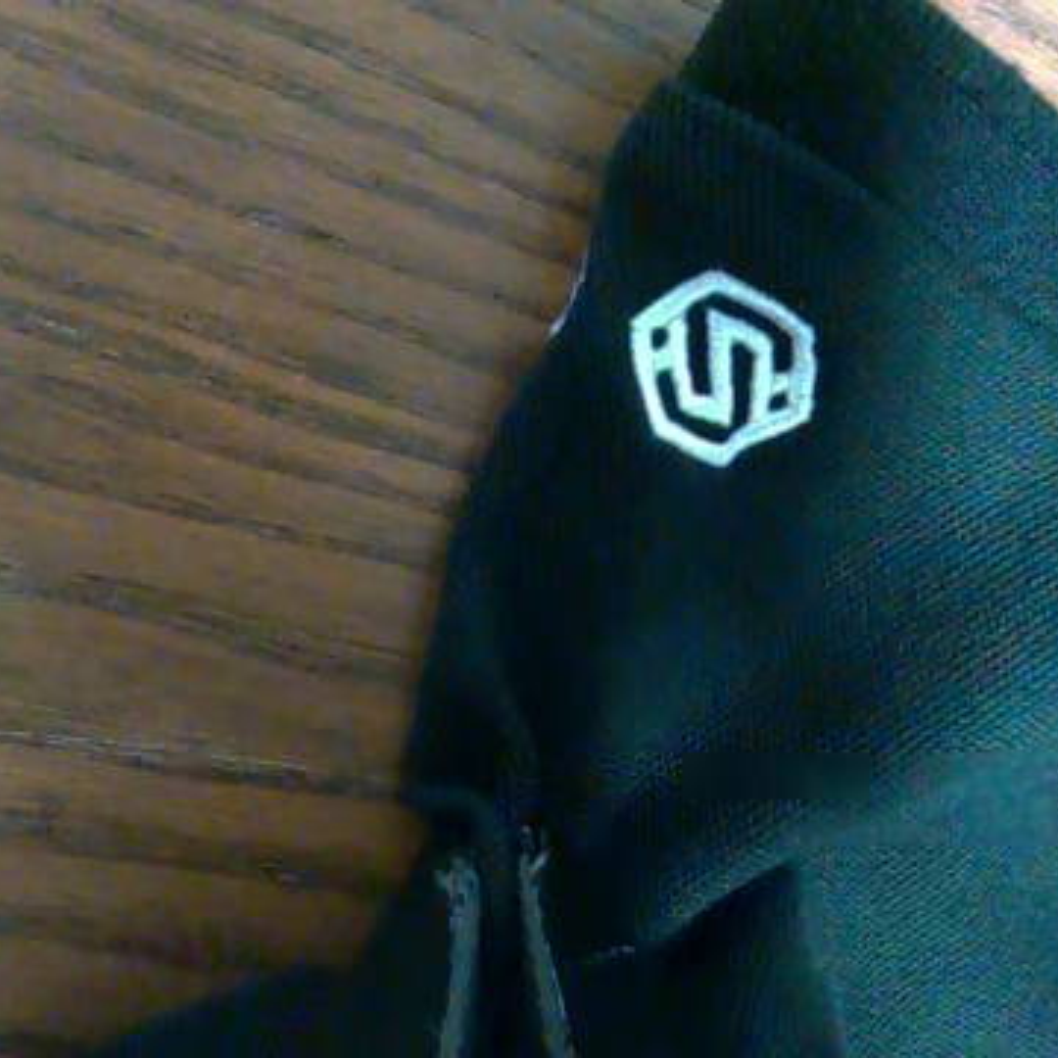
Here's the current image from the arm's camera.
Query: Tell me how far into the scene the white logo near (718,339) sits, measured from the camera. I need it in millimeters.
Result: Somewhere near 101 millimeters.
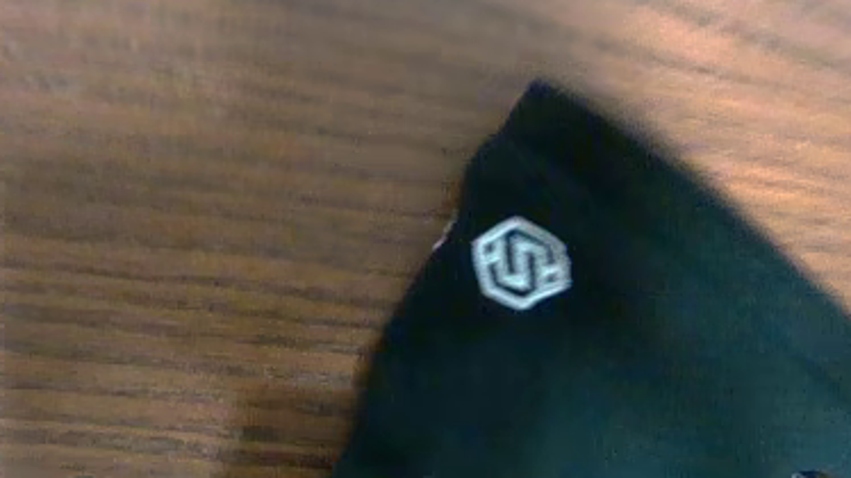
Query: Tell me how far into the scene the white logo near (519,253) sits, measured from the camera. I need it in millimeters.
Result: Somewhere near 154 millimeters.
